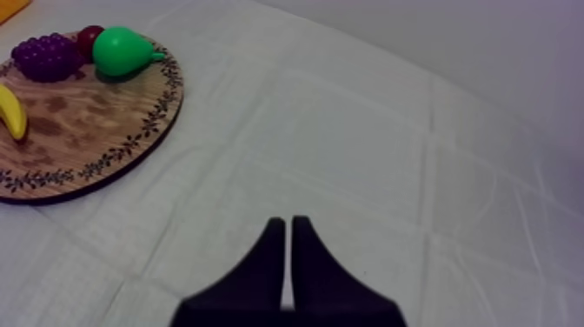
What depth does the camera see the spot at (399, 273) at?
30.0 cm

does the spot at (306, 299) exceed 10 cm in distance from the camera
nope

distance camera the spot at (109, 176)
28.3 cm

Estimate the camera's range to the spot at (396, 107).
48.2 cm

